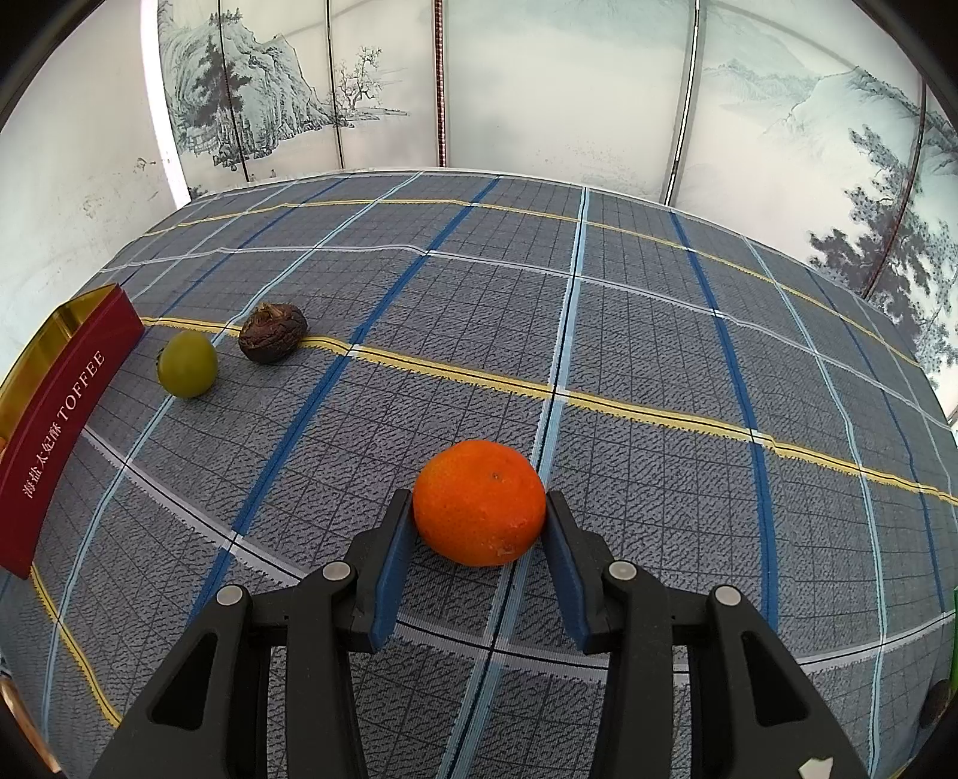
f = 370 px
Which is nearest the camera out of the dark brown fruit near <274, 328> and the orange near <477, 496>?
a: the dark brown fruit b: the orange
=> b
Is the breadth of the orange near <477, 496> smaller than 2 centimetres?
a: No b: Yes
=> a
